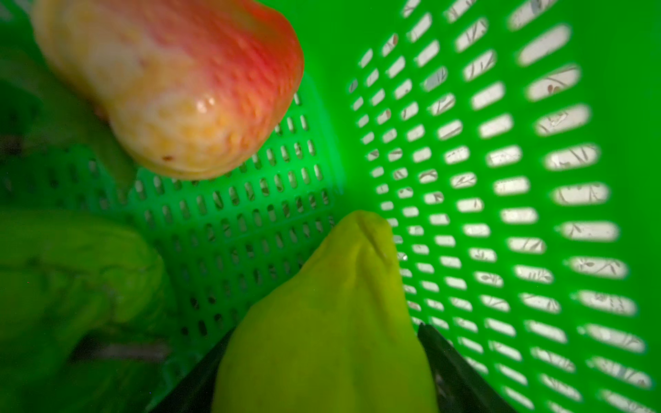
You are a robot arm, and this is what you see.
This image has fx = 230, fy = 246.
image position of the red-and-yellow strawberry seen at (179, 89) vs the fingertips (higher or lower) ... higher
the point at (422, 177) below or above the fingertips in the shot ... above
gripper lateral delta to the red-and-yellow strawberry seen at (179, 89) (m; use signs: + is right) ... -0.035
